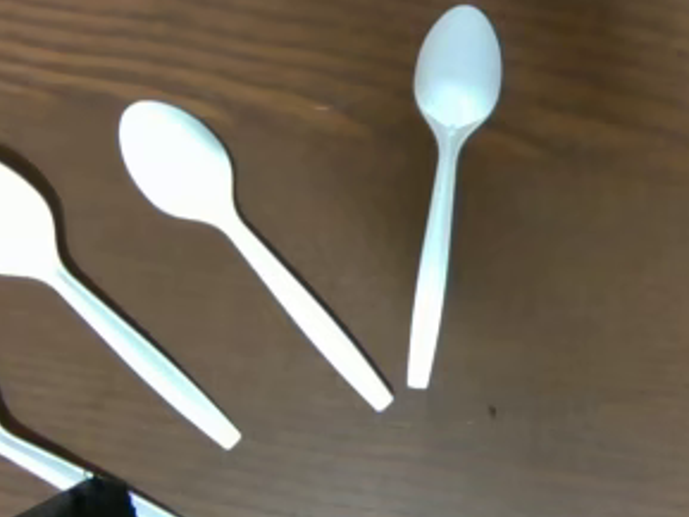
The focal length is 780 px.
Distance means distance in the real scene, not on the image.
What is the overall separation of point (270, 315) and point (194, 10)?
5.53 inches

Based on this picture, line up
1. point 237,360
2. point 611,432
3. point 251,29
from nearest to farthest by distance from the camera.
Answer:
1. point 611,432
2. point 237,360
3. point 251,29

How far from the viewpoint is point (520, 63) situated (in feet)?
1.093

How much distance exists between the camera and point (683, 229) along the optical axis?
0.311 m

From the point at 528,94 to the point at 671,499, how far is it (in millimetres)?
181

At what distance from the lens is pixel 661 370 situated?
30.3 centimetres

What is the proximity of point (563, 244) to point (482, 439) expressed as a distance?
3.45 inches

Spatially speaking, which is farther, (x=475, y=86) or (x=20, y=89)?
(x=20, y=89)

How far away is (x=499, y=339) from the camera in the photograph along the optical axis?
12.38 inches

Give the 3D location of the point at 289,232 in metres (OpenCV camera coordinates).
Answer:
(-0.021, -0.011, 0.334)

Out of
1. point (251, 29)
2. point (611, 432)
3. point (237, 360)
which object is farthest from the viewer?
point (251, 29)

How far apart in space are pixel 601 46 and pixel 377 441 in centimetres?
19.6

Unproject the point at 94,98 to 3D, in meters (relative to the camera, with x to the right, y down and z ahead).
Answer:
(-0.105, -0.069, 0.356)

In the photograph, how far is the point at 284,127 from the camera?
34.3 centimetres

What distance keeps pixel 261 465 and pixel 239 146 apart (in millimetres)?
133

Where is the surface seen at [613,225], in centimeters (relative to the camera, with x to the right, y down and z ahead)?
(11.4, -1.4, 31.5)

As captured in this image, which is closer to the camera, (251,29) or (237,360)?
(237,360)

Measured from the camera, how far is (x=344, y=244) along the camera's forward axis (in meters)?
0.330

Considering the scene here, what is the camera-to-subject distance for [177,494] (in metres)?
0.322

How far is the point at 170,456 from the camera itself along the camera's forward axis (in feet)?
1.067

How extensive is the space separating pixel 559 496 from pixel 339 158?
0.167 meters

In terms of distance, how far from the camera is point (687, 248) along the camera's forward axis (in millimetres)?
309

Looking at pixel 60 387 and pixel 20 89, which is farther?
pixel 20 89
